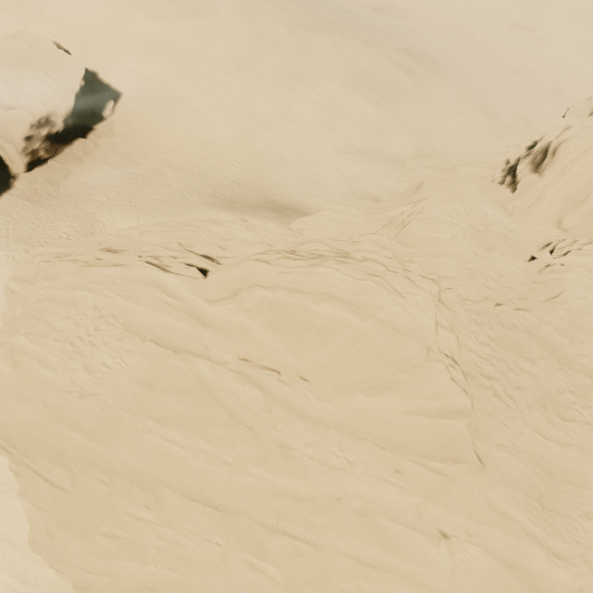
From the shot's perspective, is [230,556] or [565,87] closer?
[230,556]

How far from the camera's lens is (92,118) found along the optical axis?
106 ft

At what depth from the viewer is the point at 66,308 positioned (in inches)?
565

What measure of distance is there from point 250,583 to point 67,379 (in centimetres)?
1018

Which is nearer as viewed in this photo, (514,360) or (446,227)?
(514,360)

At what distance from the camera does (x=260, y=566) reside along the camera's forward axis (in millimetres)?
12860

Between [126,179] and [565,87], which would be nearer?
[126,179]

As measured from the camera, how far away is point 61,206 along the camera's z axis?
28439 millimetres

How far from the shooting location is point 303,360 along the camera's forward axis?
13060 millimetres

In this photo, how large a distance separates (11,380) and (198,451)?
7379 mm

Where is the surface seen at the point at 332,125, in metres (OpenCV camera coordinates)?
(3.93, -18.30, 39.49)

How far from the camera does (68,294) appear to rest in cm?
1486

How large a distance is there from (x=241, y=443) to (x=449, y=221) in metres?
14.3

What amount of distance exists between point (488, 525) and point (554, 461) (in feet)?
13.2

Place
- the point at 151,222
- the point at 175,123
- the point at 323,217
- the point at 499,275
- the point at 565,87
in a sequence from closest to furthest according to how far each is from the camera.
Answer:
the point at 499,275 → the point at 323,217 → the point at 151,222 → the point at 175,123 → the point at 565,87

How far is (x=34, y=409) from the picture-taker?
41.0 ft

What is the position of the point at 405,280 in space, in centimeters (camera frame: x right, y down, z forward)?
(376, -50, 1216)

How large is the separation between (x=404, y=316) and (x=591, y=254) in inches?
509

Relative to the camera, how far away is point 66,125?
30.0 meters

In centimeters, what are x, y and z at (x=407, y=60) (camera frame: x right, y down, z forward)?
(1628, -3428, 5379)

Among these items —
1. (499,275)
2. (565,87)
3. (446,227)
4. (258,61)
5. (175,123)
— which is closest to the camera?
(499,275)

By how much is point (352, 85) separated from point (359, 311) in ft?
135

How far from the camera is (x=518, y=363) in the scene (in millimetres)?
13326
